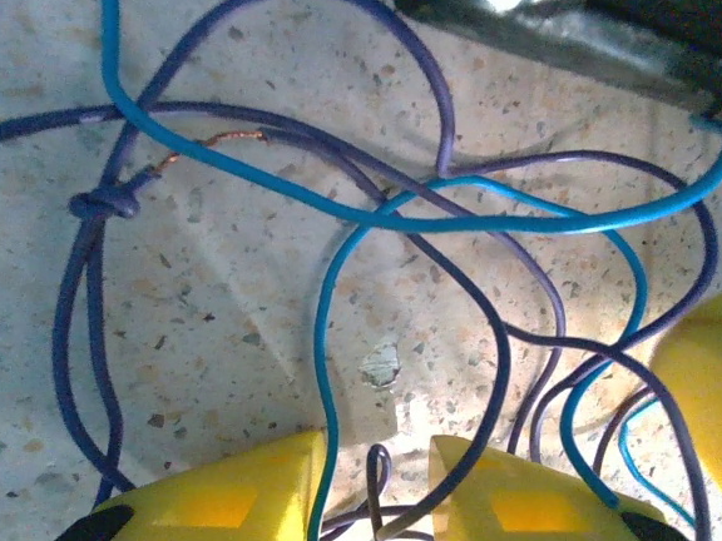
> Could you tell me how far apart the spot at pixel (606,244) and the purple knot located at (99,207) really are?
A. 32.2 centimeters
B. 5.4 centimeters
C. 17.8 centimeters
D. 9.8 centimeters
D
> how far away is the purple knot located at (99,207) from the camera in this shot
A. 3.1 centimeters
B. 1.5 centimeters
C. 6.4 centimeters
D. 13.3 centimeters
C
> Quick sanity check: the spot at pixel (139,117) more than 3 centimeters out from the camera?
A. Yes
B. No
A
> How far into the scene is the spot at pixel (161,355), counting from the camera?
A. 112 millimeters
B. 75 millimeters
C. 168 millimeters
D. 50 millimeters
B
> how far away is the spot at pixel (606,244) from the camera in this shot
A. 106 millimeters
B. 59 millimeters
A
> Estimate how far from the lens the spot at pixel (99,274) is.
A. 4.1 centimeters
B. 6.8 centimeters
B
